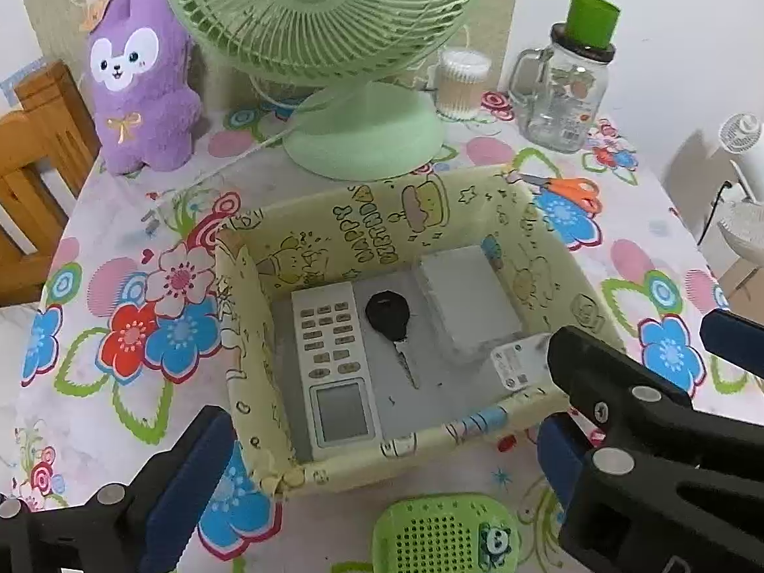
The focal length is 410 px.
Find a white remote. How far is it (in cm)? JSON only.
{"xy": [335, 374], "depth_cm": 25.0}
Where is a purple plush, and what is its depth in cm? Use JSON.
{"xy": [148, 109], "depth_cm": 33.2}
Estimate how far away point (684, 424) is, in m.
0.060
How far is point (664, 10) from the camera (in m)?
0.367
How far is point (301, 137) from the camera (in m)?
0.395
